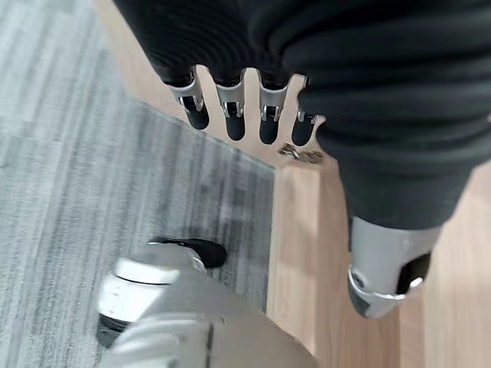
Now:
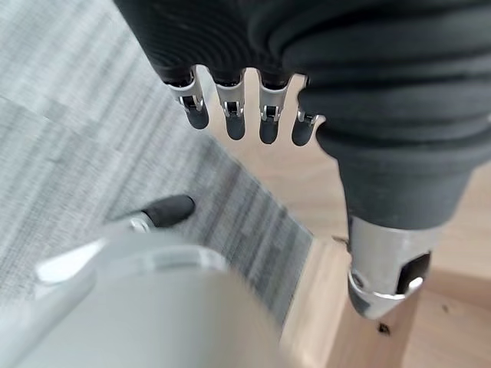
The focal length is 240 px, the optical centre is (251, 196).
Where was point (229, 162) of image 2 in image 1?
[168, 125]
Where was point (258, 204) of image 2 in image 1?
[209, 155]
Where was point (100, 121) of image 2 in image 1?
[34, 120]
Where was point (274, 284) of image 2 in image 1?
[250, 225]
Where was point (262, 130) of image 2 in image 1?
on the gripper
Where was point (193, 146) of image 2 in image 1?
[128, 119]
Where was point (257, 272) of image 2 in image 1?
[227, 215]
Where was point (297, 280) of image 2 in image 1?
[272, 216]
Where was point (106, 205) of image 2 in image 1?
[59, 192]
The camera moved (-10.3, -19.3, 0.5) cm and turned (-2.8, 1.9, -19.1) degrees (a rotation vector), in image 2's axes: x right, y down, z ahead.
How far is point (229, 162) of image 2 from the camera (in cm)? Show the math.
In image 1: (168, 125)
Lens distortion: small
Corrected for the turn = (168, 125) rotated by (2.8, -1.9, 19.1) degrees = (188, 86)
Shift in y = 86 - 162 = -76 px
Pixels from centre = 86 - 196 = -110 px
Depth = (focal length · move down - pixels from centre · move ahead) / shift = (240 · (-19.3) - (-110) · 0.5) / (-76) = (-4632 - (-55)) / (-76) = -4577 / (-76) = 60.2 cm
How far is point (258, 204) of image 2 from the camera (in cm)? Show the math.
In image 1: (209, 155)
Lens distortion: small
Corrected for the turn = (209, 155) rotated by (2.8, -1.9, 19.1) degrees = (218, 130)
Shift in y = 130 - 204 = -74 px
Pixels from centre = 130 - 196 = -66 px
Depth = (focal length · move down - pixels from centre · move ahead) / shift = (240 · (-19.3) - (-66) · 0.5) / (-74) = (-4632 - (-33)) / (-74) = -4599 / (-74) = 62.1 cm
